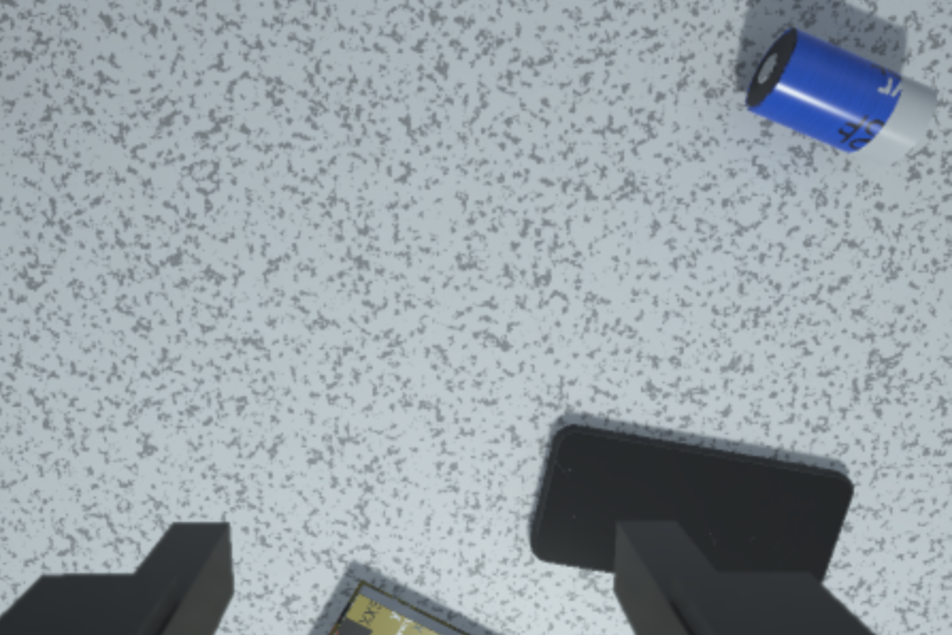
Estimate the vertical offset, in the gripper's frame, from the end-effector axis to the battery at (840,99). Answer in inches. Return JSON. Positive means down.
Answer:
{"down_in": -4.3}
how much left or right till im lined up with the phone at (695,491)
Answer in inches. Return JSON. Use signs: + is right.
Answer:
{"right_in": 5.1}
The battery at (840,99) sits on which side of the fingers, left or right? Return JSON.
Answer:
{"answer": "right"}
